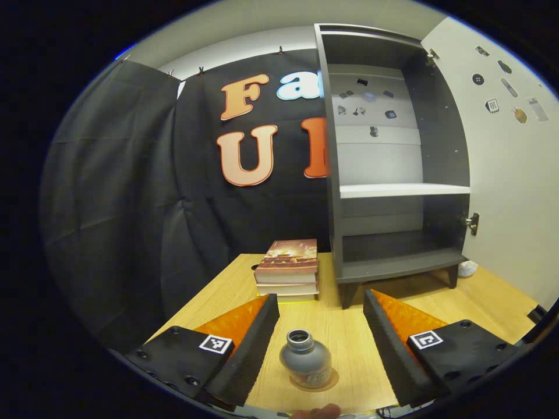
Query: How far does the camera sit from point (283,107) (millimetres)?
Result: Approx. 794 millimetres.
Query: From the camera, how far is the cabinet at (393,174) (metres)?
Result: Approx. 0.565 metres.
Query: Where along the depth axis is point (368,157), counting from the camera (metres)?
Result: Approx. 0.574 metres.
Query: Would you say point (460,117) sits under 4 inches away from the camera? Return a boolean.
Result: False
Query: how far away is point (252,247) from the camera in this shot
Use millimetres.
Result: Approx. 947 millimetres.
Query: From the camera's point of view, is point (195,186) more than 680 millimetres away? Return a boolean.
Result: True
